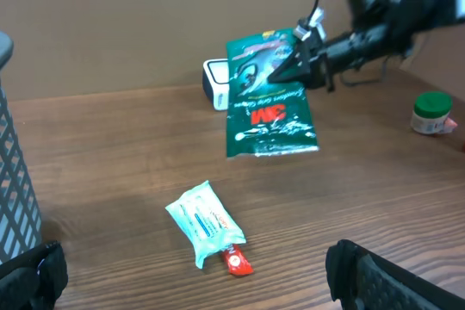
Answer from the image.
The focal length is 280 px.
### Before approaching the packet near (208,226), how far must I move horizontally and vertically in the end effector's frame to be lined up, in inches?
0.4 inches to the right, 7.7 inches down.

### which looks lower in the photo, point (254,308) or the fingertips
Point (254,308).

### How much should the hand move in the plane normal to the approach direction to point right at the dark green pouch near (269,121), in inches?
4.3 inches to the right, 3.0 inches down.

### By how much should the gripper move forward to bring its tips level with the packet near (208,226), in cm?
About 24.5 centimetres.

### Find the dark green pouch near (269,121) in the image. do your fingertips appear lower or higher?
Lower.

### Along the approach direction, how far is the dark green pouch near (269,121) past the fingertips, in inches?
About 13.9 inches.

